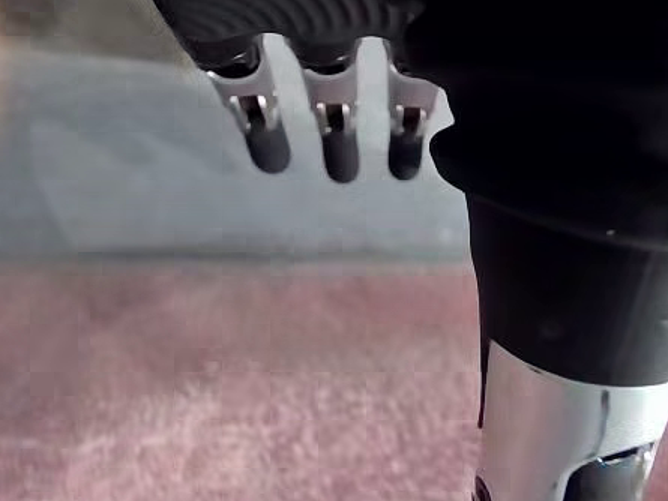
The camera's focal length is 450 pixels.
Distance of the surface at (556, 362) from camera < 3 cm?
nope
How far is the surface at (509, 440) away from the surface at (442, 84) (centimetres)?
I'd say 6.1 cm.
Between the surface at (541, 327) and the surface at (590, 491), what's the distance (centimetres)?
My estimate is 3.2 cm.
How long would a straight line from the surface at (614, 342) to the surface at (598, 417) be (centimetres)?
Best guess: 1.4 cm.
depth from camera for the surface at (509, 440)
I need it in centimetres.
It's 7.7 cm away.
